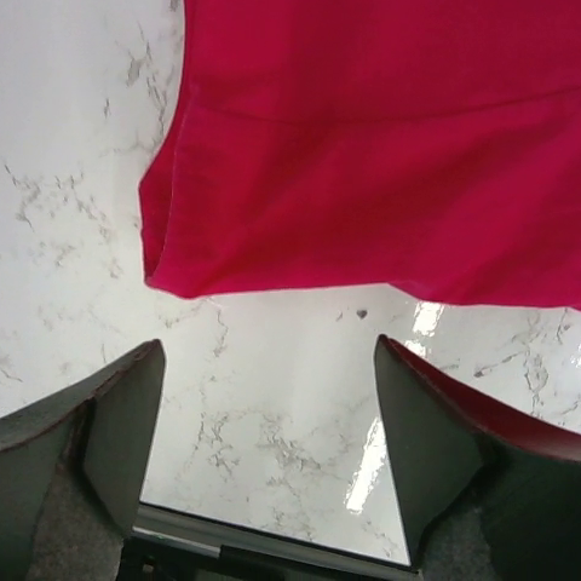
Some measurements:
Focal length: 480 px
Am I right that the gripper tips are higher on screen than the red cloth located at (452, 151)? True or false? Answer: False
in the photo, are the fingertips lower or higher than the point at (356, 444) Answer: Higher
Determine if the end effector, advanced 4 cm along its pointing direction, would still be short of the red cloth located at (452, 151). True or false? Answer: True
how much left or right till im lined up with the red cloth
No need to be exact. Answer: Right: 8 cm
